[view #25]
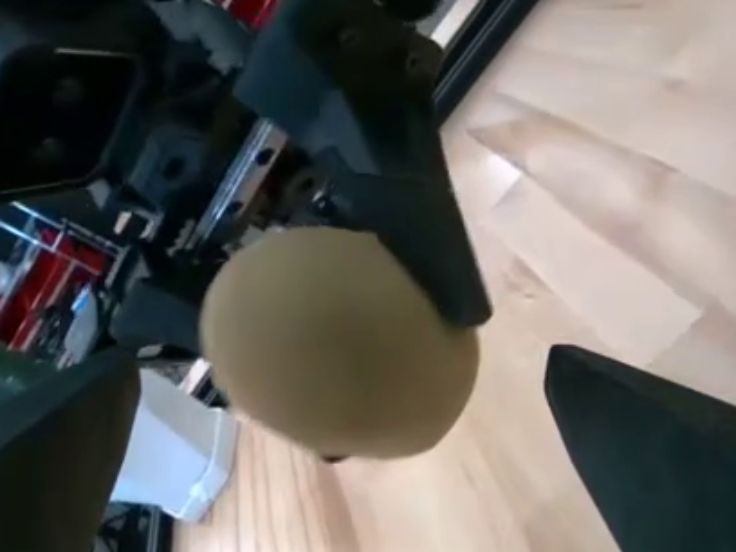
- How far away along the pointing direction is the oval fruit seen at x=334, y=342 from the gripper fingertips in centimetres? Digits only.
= 0.9
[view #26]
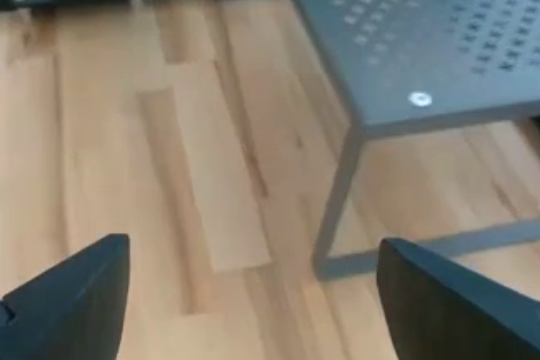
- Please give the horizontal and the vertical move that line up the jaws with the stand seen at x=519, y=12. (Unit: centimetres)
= 15.4 right; 3.0 up
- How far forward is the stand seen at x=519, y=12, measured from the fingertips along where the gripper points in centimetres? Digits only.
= 20.3
